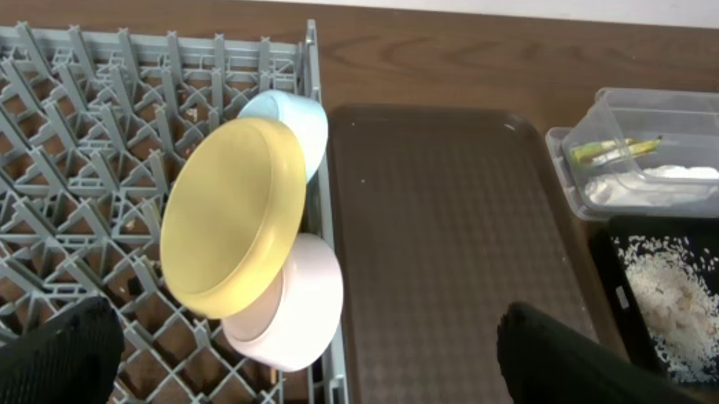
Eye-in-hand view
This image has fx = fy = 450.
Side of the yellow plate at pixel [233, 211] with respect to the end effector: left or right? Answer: left
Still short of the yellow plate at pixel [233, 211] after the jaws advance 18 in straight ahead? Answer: no
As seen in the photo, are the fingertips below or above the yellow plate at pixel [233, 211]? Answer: below
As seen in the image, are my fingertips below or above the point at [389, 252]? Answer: below
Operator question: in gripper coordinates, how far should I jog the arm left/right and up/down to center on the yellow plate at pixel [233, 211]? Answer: 2.4 in to the left, 4.8 in down
